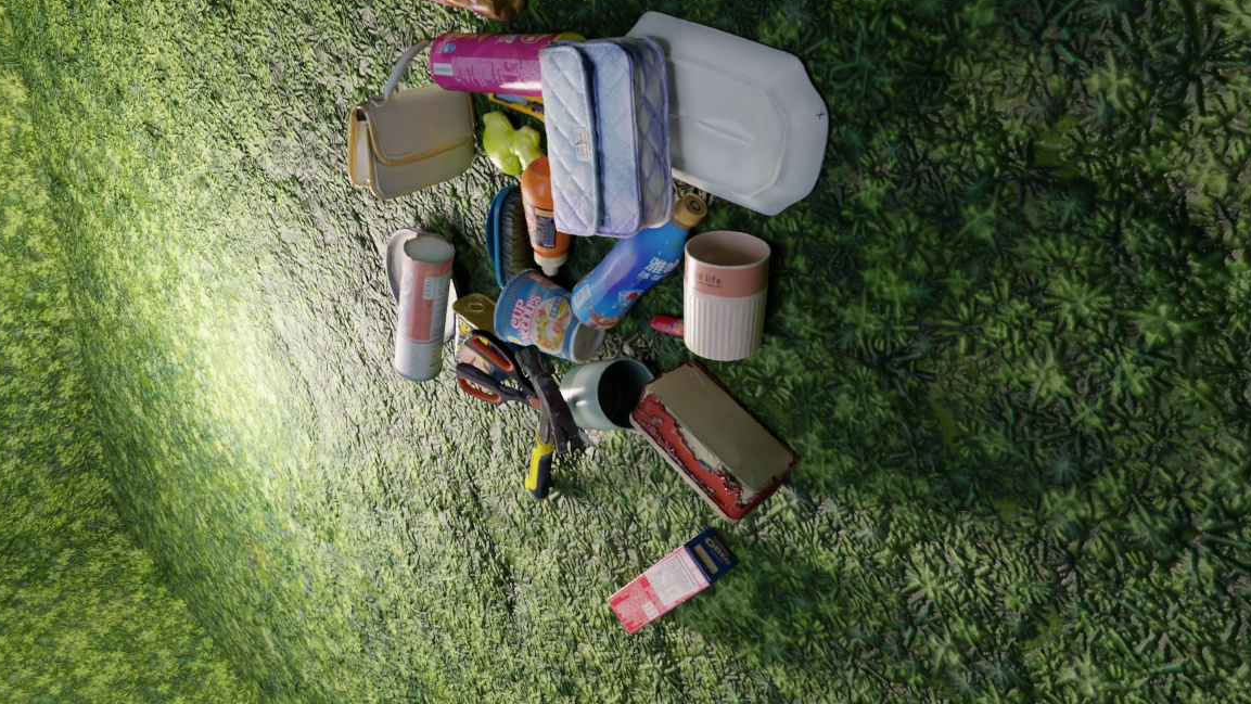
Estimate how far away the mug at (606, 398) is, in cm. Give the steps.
Edge pixels: (561, 380), (652, 379)
Actual size across the line of sight ≈ 10.8 cm
Apparent size = √((652 − 561)² + (380 − 379)²) = 91 px
Focal length ≈ 1000 px
Depth = focal length × actual size ÷ apparent size = 1000 × 10.8 ÷ 91 = 118.7 cm
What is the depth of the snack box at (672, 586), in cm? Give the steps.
Edge pixels: (618, 617), (726, 546)
Actual size across the line of sight ≈ 16.1 cm
Apparent size = √((726 − 618)² + (617 − 546)²) = 129 px
Depth = focal length × actual size ÷ apparent size = 1000 × 16.1 ÷ 129 = 124.8 cm
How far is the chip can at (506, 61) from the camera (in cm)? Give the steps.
Edge pixels: (434, 39), (583, 40)
Actual size across the line of sight ≈ 16.7 cm
Apparent size = √((583 − 434)² + (40 − 39)²) = 149 px
Depth = focal length × actual size ÷ apparent size = 1000 × 16.7 ÷ 149 = 112.1 cm
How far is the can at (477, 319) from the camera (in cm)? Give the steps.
Edge pixels: (476, 292), (485, 373)
Actual size across the line of sight ≈ 11.0 cm
Apparent size = √((485 − 476)² + (373 − 292)²) = 81 px
Depth = focal length × actual size ÷ apparent size = 1000 × 11.0 ÷ 81 = 135.8 cm
